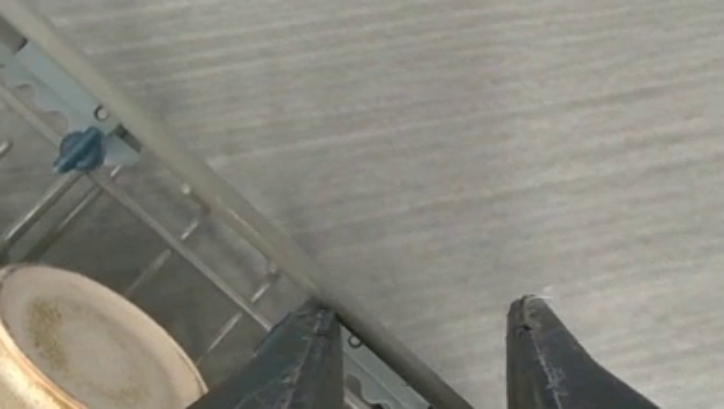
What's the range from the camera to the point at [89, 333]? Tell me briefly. Roughly 18.6 centimetres.
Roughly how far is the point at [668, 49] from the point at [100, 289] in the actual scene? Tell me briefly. 22.8 centimetres or so.
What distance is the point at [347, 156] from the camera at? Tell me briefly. 29.7 centimetres from the camera.
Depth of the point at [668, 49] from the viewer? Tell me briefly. Its depth is about 31.0 centimetres.
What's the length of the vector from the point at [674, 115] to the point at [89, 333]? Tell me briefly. 22.7 centimetres or so.
